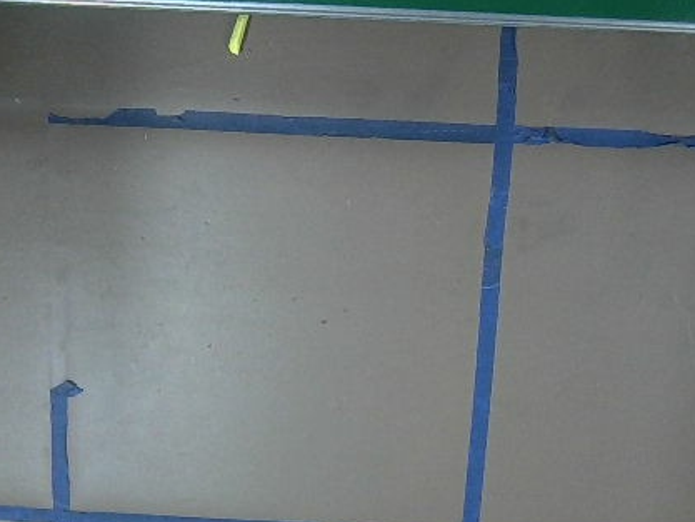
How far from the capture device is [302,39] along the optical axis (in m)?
0.419

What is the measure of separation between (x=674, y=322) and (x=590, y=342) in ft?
0.159

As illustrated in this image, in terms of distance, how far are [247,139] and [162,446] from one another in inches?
7.46

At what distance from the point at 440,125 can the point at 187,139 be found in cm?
14.0

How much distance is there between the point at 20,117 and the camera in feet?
1.418

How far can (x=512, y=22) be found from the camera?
1.131 feet

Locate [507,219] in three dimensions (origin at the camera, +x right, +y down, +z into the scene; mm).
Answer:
(90, -23, 431)

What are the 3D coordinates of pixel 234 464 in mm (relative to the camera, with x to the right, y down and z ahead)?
(-68, 122, 462)

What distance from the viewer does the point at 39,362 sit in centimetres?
45.6

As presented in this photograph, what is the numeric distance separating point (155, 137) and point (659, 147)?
0.910 feet

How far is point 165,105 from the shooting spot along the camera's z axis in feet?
1.405

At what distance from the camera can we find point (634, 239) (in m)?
0.430

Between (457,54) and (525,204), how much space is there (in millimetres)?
90

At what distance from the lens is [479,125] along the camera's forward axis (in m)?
0.423

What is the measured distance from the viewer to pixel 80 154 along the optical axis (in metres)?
0.434

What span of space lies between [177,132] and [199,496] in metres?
0.217

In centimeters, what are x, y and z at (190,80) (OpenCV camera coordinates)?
(-8.6, -9.8, 42.5)

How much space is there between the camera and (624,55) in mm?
414
